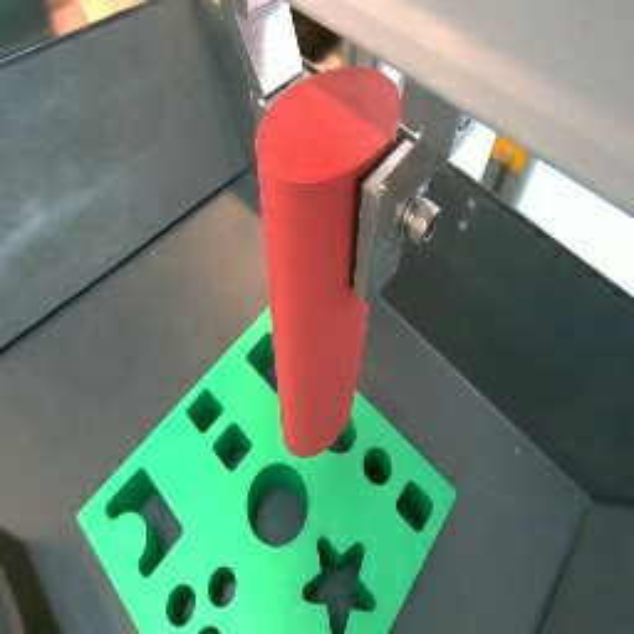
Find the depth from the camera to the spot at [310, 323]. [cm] ~14.2 centimeters.
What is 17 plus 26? 17 plus 26 is 43.
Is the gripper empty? No, it is holding a red peg.
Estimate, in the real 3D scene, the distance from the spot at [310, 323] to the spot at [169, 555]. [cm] ~23.8 centimeters.
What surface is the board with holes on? It is on a dark grey surface with raised, sloping sides.
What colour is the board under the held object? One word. Green
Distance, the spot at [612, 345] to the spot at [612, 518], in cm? ~12.6 centimeters.
